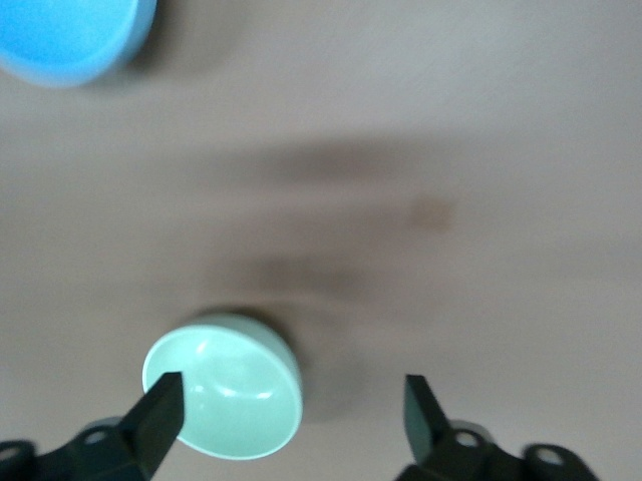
Which would the camera see as farther away: the spot at pixel x=531, y=422 or the spot at pixel x=600, y=35? Answer in a sentence. Answer: Looking at the spot at pixel x=531, y=422 and the spot at pixel x=600, y=35, the one further back is the spot at pixel x=531, y=422.
Work out which of the spot at pixel x=138, y=116 and the spot at pixel x=8, y=315 is closer to the camera. Answer in a sentence. Answer: For the spot at pixel x=138, y=116 versus the spot at pixel x=8, y=315, closer to the camera is the spot at pixel x=138, y=116.
Does the spot at pixel x=7, y=132 fall at a range of less than 27 inches from the camera? Answer: yes
What is the distance between the spot at pixel x=138, y=116 and the spot at pixel x=168, y=323, measured point to point? Answer in a sentence. Answer: The direct distance between the spot at pixel x=138, y=116 and the spot at pixel x=168, y=323 works out to 7.2 inches.
Tell me the distance from the viewpoint to the spot at pixel x=168, y=323. Answer in a sentence. Answer: The range from the camera to the spot at pixel x=168, y=323 is 14.2 inches.
What distance is the spot at pixel x=35, y=82 from the camera at? Answer in a sentence. Answer: The estimated depth of the spot at pixel x=35, y=82 from the camera is 11.6 inches.
